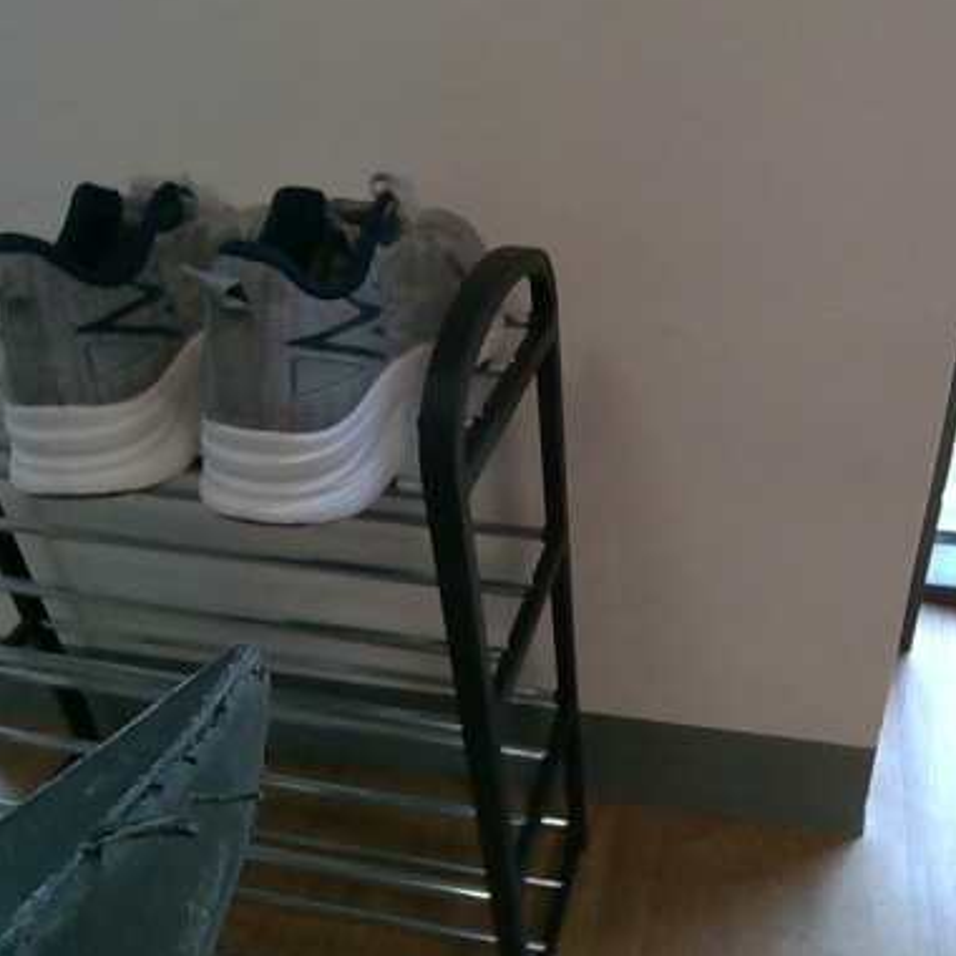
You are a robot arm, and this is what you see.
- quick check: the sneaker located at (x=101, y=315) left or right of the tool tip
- left
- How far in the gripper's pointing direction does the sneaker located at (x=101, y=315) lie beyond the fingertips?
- 33.0 cm
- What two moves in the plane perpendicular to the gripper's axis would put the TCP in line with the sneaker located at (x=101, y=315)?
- 22.7 cm left and 9.6 cm down
